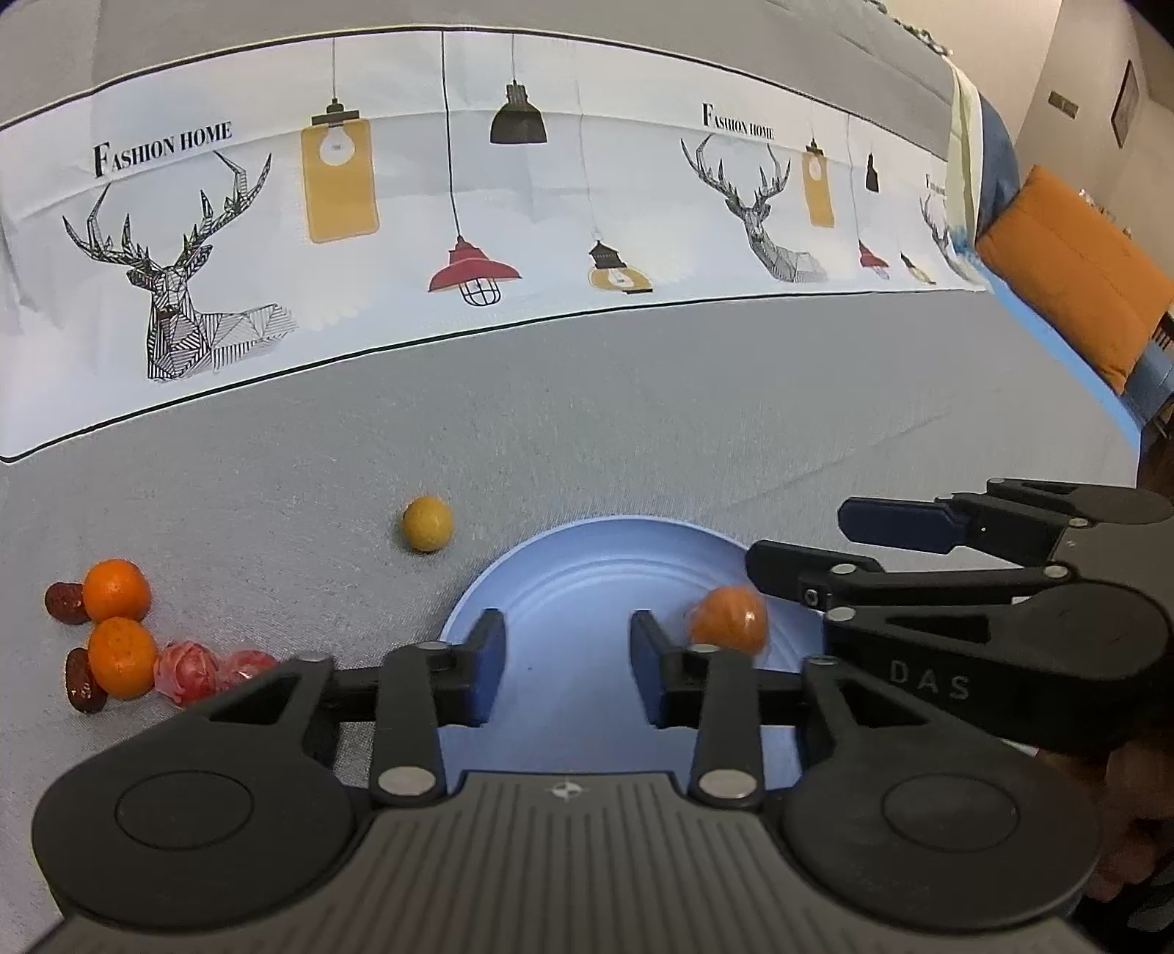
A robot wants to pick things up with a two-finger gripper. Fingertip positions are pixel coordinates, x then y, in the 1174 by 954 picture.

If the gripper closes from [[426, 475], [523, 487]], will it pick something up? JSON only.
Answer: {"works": false, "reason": "misses"}

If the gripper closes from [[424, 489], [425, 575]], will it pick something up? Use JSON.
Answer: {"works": true}

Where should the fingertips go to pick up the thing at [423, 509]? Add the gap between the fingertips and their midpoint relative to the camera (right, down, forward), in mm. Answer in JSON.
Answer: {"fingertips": [[384, 532], [472, 527]], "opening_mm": 47, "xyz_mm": [-75, 21, 278]}

